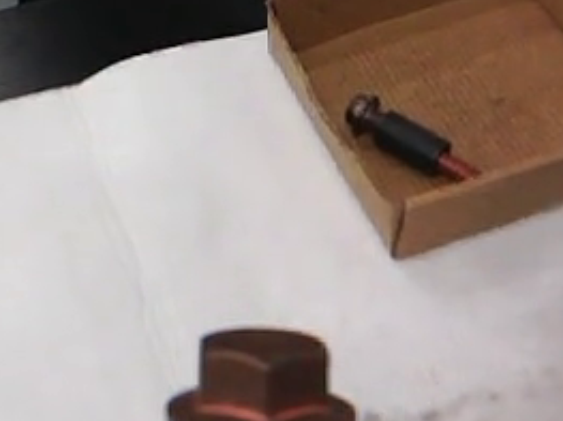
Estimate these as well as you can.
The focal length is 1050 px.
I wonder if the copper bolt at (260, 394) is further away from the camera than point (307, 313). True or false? false
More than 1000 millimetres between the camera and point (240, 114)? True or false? false
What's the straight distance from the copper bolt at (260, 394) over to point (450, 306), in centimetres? ~36.6 centimetres
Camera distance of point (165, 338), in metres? ~0.455 metres
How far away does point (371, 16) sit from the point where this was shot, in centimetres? ~57.1 centimetres
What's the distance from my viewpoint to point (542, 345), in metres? ~0.454 metres
